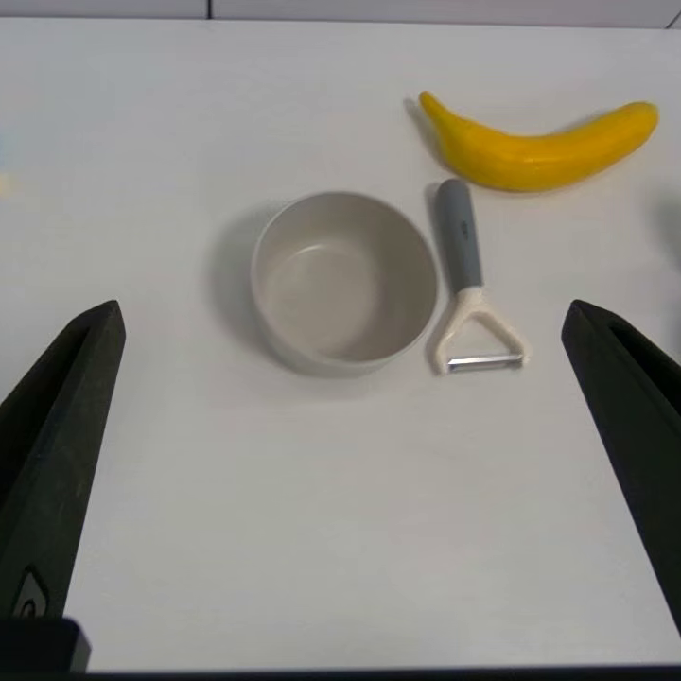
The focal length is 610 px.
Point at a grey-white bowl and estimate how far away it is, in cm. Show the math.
Pixel: (343, 279)
Opposite edges: (313, 195), (372, 369)
Span in pixels = √((372 − 313)² + (369 − 195)²) = 184 px
Real span ≈ 11.6 cm
Depth = focal length × real span / span in pixels = 610 × 11.6 / 184 = 38.5 cm
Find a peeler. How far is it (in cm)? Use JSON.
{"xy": [473, 285], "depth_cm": 41.7}
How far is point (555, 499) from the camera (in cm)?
39.5
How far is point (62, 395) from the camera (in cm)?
9.2
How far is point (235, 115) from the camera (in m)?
0.45
